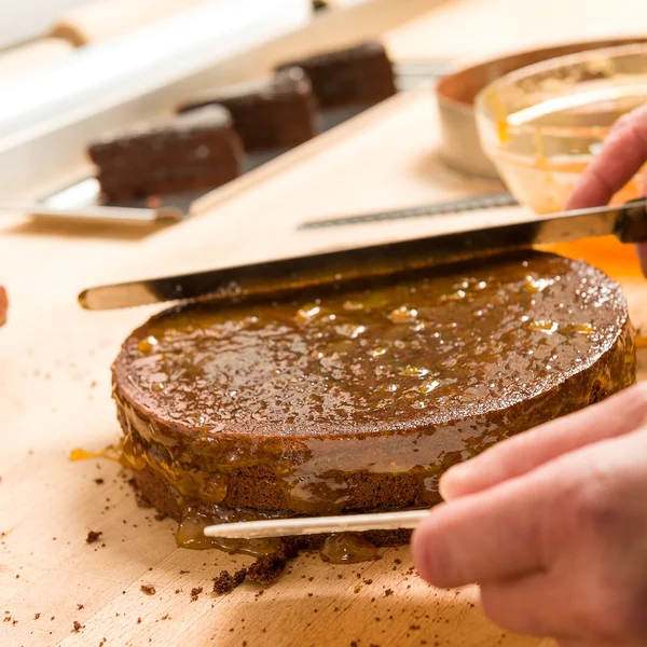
Which is nearer in depth, the long knife blade at (420, 210) or the chocolate cake at (359, 389)?
chocolate cake
Find the distance between the chocolate cake at (359, 389) and the long knife blade at (420, 210). I need it in centimetres. Leave out the unit.
29.6
What's the range from the camera to the point at (451, 393) (centimetres)? Leave out the unit.
55.6
What's the depth of the point at (578, 271) in this frame (centimetres)? Leave out the unit.
64.0
If I drew a straight line from the point at (510, 305) to the point at (197, 177), how long would it be (centimetres)? Leave out the unit.
45.4
How far back from the lens is the point at (197, 177) (centimetres)? Leave out the unit.
102.3
Is the camera more than 80 cm away from the point at (510, 305)?
no
Report the point-to-point distance between the point at (578, 271) and the point at (451, 393). I need it in centimetres. Leave out the unit.
12.0
